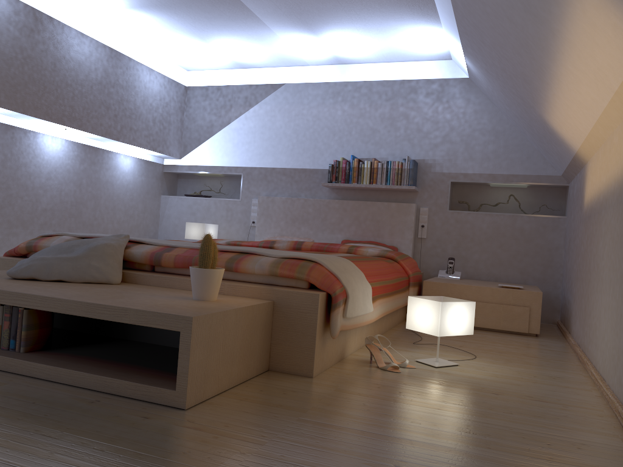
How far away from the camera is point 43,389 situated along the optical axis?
1862 mm

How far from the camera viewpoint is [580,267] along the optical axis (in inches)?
140

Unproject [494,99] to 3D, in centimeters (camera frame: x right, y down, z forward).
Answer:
(162, -118, 476)

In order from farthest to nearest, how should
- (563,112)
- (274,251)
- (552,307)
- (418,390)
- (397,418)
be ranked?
1. (552,307)
2. (563,112)
3. (274,251)
4. (418,390)
5. (397,418)

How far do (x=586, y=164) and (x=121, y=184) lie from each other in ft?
14.0

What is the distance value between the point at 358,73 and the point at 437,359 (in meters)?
3.50

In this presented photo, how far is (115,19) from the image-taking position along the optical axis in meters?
4.75

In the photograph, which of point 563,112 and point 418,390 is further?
point 563,112

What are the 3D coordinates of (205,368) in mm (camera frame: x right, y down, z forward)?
(-365, 464, 1856)

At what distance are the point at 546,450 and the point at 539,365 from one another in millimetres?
1377

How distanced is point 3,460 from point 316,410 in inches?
37.3

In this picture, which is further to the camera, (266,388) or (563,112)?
(563,112)

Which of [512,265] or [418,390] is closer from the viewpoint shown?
[418,390]

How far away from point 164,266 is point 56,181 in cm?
267

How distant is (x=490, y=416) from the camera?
1936 millimetres

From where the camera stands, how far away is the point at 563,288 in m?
4.56

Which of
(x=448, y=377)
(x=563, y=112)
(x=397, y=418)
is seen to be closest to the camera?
(x=397, y=418)

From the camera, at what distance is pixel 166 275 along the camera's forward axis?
104 inches

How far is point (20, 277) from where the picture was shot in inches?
94.8

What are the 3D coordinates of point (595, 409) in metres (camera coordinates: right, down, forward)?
(1.12, 0.70, 2.13)

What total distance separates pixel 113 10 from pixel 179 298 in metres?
3.36

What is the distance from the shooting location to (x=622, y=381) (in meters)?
2.10

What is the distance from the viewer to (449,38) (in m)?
4.46
